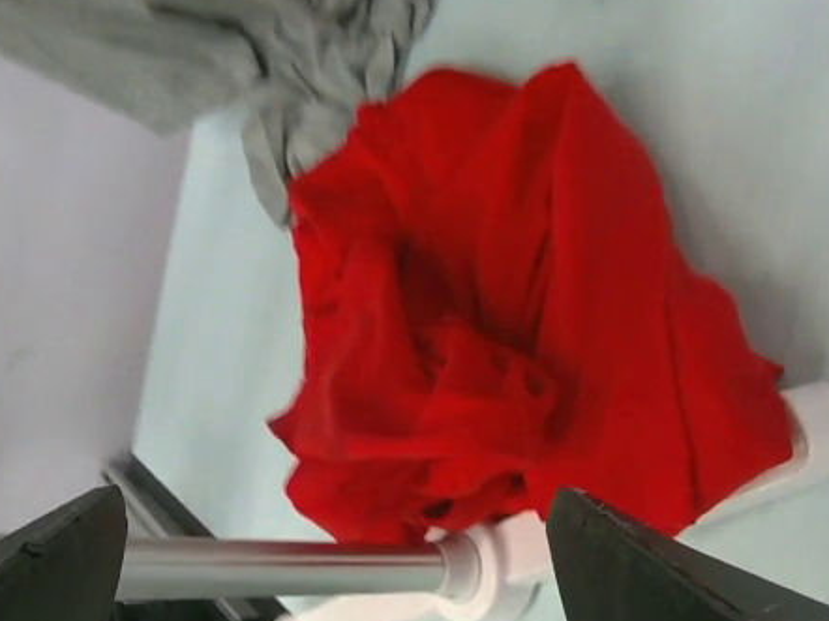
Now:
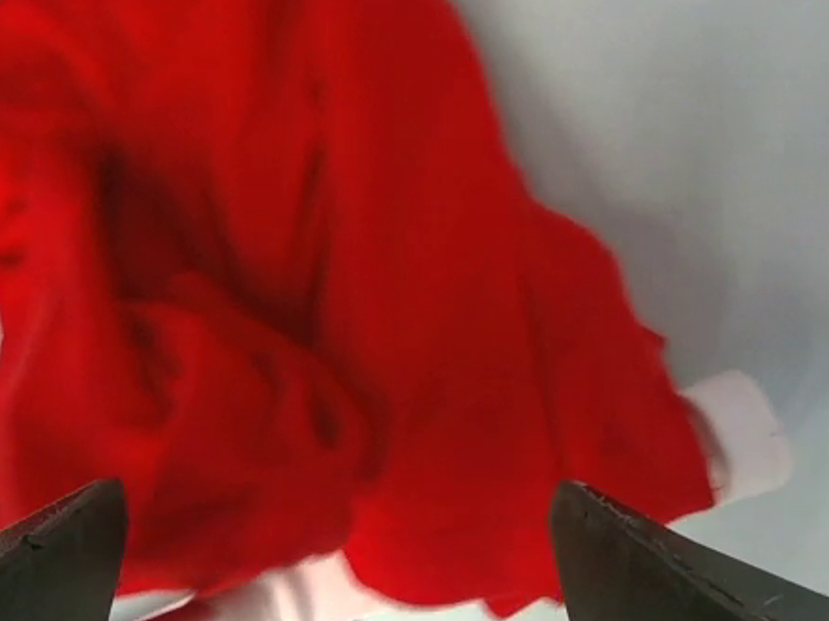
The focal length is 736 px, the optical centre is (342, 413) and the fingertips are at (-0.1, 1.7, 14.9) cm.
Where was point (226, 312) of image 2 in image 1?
[476, 332]
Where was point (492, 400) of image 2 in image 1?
[643, 386]
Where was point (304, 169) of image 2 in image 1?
[537, 249]
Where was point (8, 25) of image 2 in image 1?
[350, 162]
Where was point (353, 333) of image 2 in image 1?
[559, 341]
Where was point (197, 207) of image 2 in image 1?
[460, 275]
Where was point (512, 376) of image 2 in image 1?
[658, 370]
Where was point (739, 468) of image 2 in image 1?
[814, 440]
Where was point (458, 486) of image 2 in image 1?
[617, 438]
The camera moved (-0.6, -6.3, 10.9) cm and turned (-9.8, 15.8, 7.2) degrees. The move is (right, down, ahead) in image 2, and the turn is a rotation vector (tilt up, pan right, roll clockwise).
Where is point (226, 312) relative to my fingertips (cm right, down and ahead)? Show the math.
Match in image 1: (476, 332)
Lens distortion: small
Corrected for the turn = (476, 332) rotated by (9.8, -15.8, -7.2) degrees = (253, 198)
Disparity in y = 198 − 312 = -114 px
Pixels from centre = 198 − 413 = -215 px
Depth = (focal length × move down − pixels from centre × move ahead) / disparity = (736 × (-6.3) − (-215) × 10.9) / (-114) = (-4636.8 − (-2343.5)) / (-114) = -2293.3 / (-114) = 20.1 cm
Right of the camera = (x − centre x) × depth / focal length = (226 − 342) × 20.1 / 736 = -3.2 cm
Down from the camera = (y − centre y) × depth / focal length = (312 − 413) × 20.1 / 736 = -2.8 cm
Offset = (right, down, depth) − fingertips = (-3.2, -2.8, 20.1) − (-0.1, 1.7, 14.9) = (-3.1, -4.5, 5.2) cm
Would closing now pinch that exact spot? no
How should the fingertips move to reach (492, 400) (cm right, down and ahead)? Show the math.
Match in image 1: (643, 386)
Lens distortion: small
Corrected for the turn = (643, 386) rotated by (9.8, -15.8, -7.2) degrees = (416, 240)
Disparity in y = 240 − 400 = -160 px
Pixels from centre = 240 − 413 = -173 px
Depth = (focal length × move down − pixels from centre × move ahead) / disparity = (736 × (-6.3) − (-173) × 10.9) / (-160) = (-4636.8 − (-1885.7)) / (-160) = -2751.1 / (-160) = 17.2 cm
Right of the camera = (x − centre x) × depth / focal length = (492 − 342) × 17.2 / 736 = 3.5 cm
Down from the camera = (y − centre y) × depth / focal length = (400 − 413) × 17.2 / 736 = -0.3 cm
Offset = (right, down, depth) − fingertips = (3.5, -0.3, 17.2) − (-0.1, 1.7, 14.9) = (3.6, -2.0, 2.3) cm
Would closing now pinch that exact spot? no
